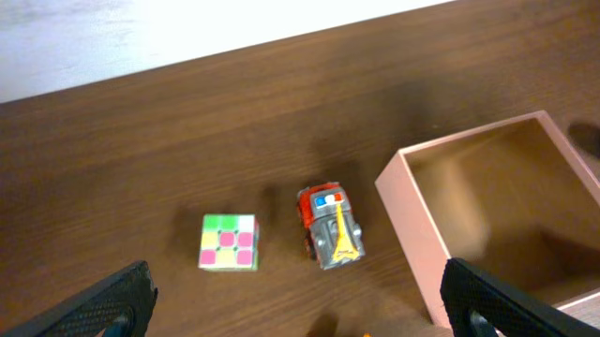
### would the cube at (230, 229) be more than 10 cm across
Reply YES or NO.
NO

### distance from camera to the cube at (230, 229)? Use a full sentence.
Relative to the camera, the cube at (230, 229) sits at a depth of 335 mm.

